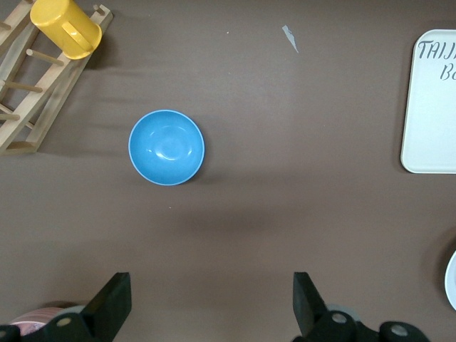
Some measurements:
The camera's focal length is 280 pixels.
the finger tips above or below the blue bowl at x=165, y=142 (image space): below
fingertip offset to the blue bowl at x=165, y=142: 4.5 inches to the left, then 3.5 inches up, then 14.6 inches forward
